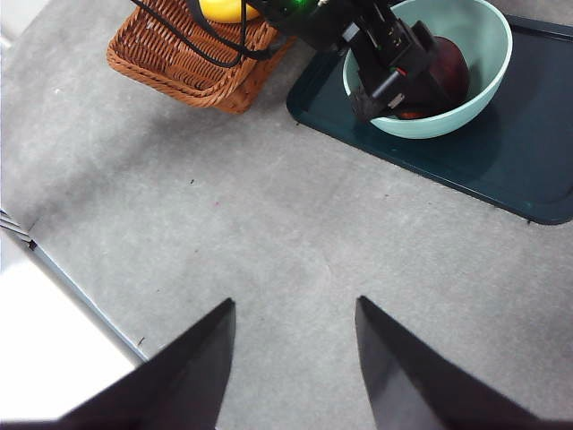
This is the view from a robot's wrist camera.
Is a leftward sweep from the image centre the one that risks meeting the teal bowl near <480, 30>?

no

If the image were mistakenly rotated 180 degrees, which side of centre would the teal bowl near <480, 30> land on, left or right?

left

Which half of the photo should I crop off to keep the part of the basket near <146, 53>, left or right?

right

